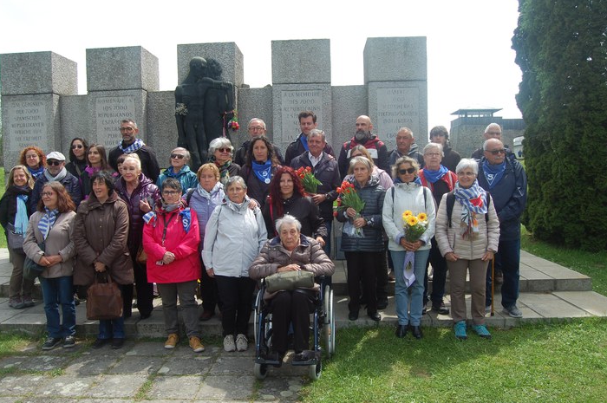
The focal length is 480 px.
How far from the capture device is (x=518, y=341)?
4298mm

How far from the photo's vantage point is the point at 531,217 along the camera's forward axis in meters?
9.40

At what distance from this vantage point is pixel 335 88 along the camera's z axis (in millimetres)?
7600

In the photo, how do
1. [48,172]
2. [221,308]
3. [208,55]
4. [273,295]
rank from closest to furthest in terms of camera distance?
[273,295]
[221,308]
[48,172]
[208,55]

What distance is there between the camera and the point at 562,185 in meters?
8.50

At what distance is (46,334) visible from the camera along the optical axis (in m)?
4.85

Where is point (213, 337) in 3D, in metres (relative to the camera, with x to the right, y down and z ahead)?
(-0.88, 1.34, 4.66)

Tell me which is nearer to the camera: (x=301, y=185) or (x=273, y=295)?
(x=273, y=295)

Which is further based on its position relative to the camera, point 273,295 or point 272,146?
point 272,146

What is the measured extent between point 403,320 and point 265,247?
1.49 m

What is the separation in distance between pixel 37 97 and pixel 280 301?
6.40 meters

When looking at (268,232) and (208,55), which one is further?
(208,55)

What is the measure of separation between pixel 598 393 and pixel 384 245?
2.22 m

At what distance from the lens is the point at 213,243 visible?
435 centimetres

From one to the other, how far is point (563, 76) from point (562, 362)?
6.17m

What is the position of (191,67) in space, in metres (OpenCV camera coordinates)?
(-1.66, -1.98, 7.03)

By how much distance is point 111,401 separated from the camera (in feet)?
11.3

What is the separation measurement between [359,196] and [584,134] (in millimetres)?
5624

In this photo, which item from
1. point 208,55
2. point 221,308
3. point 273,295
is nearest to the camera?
point 273,295

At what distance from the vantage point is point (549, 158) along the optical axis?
8.75 meters

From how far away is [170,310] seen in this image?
449 centimetres

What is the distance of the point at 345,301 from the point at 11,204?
4.13 meters

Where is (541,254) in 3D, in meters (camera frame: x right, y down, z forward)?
(4.15, 0.92, 8.32)
